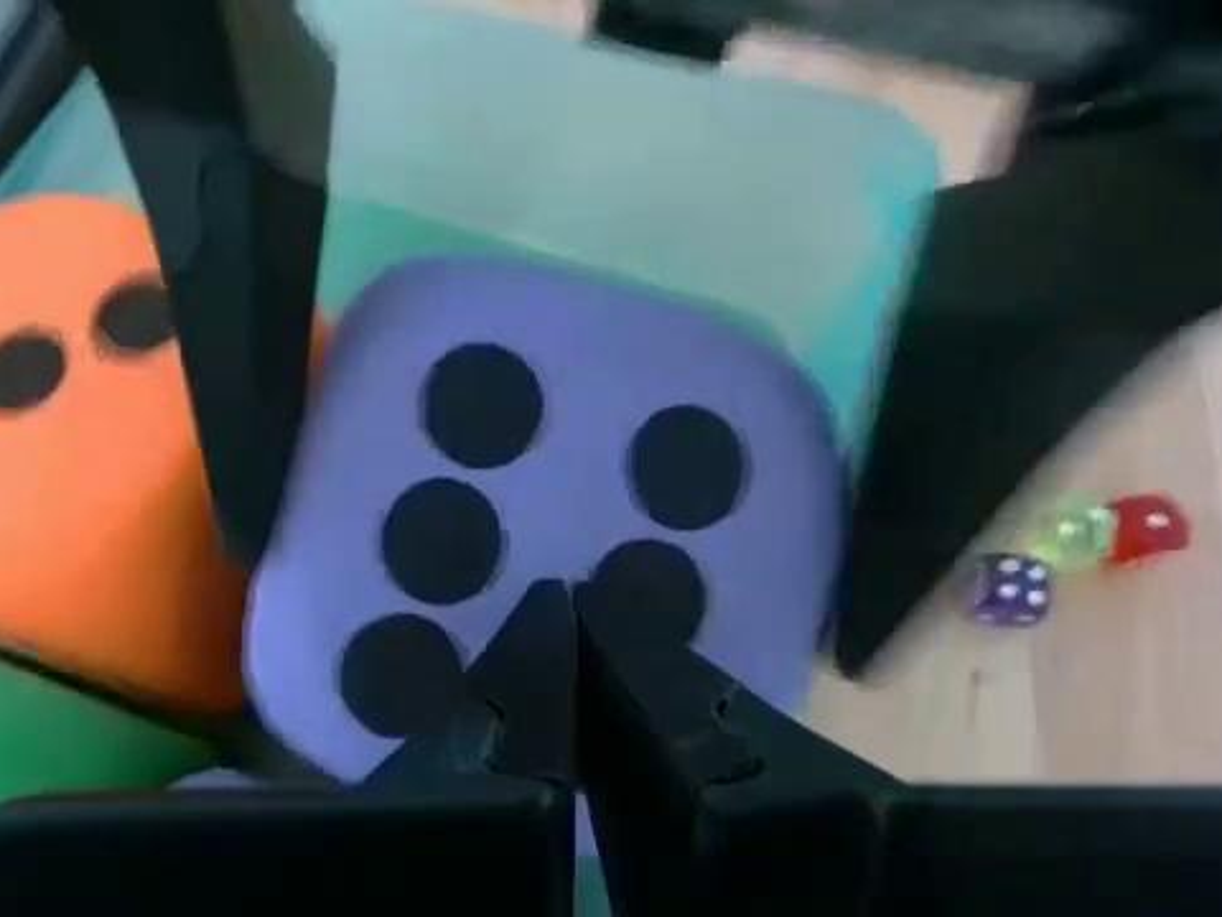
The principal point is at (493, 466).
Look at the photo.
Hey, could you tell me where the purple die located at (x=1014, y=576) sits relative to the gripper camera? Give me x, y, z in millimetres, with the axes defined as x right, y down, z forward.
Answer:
(118, 25, 185)
